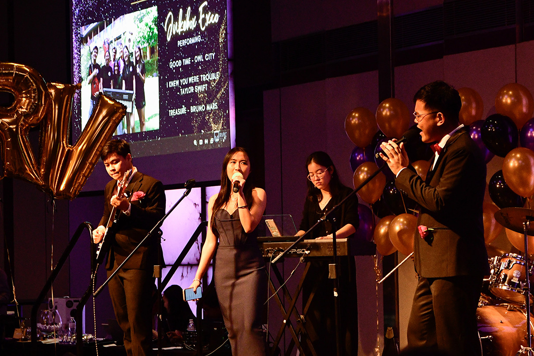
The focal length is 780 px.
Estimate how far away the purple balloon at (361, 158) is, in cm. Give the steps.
Edge pixels: (370, 145), (353, 171)
Actual size ≈ 25.6 cm
Size in the image = √((370 - 353)² + (171 - 145)²) = 31 px
Distance = focal length × actual size / size in the image = 780 × 25.6 / 31 = 644.1 cm
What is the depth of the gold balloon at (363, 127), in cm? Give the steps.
Edge pixels: (361, 107), (361, 147)
Actual size ≈ 32.1 cm
Size in the image = 147 - 107 = 40 px
Distance = focal length × actual size / size in the image = 780 × 32.1 / 40 = 626.0 cm
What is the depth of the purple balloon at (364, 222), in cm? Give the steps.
Edge pixels: (367, 205), (363, 240)
Actual size ≈ 27.1 cm
Size in the image = √((367 - 363)² + (240 - 205)²) = 35 px
Distance = focal length × actual size / size in the image = 780 × 27.1 / 35 = 603.9 cm
